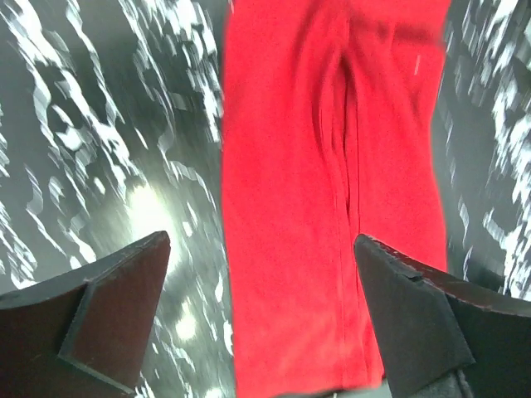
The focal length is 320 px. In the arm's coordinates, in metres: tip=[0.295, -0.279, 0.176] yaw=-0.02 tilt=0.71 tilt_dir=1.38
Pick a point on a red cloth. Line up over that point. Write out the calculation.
Red cloth: pixel (330, 82)
Going straight down, the gripper lands at: (239, 192)
Gap right in the picture: about 0.082 m
Gap up in the picture: about 0.103 m
Picture right, in the arm's axes = (cos(yaw), sin(yaw)) = (cos(-0.02), sin(-0.02)) = (1.000, -0.020)
Picture up, in the arm's axes = (-sin(yaw), cos(yaw)) = (0.020, 1.000)
Move = gap right * picture right + gap up * picture up = 0.082 * (1.000, -0.020) + 0.103 * (0.020, 1.000) = (0.084, 0.101) m
New position = tip + move = (0.295, -0.279) + (0.084, 0.101) = (0.379, -0.178) m
Distance to move = sqrt(0.084^2 + 0.101^2) = 0.131 m
Lined up before moving (within 0.02 m)? 0.131 >= 0.02, so no
